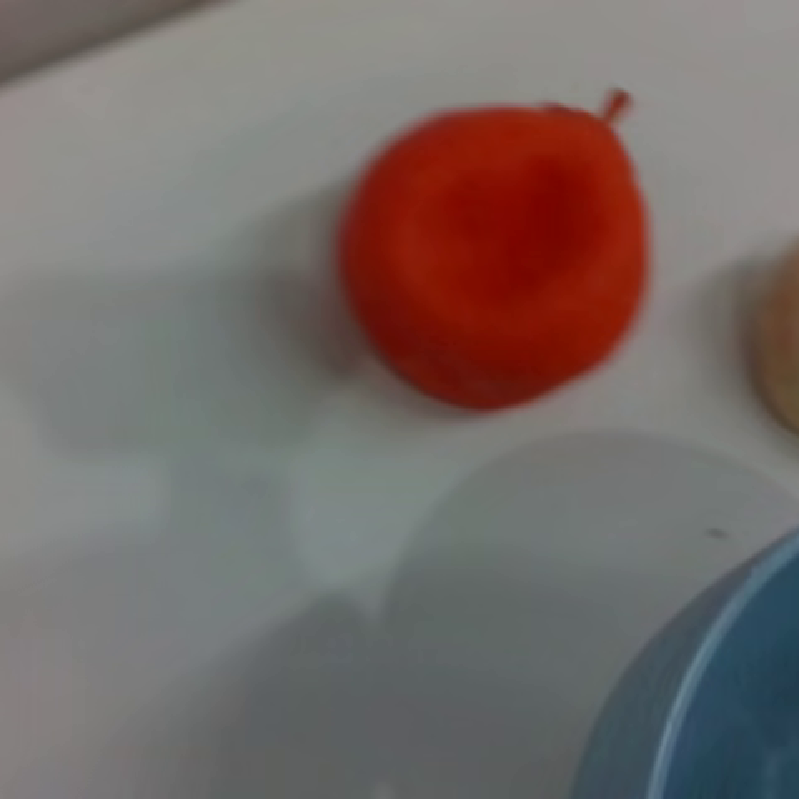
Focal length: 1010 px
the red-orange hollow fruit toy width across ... 7.8cm
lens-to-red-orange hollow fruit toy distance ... 25.5cm
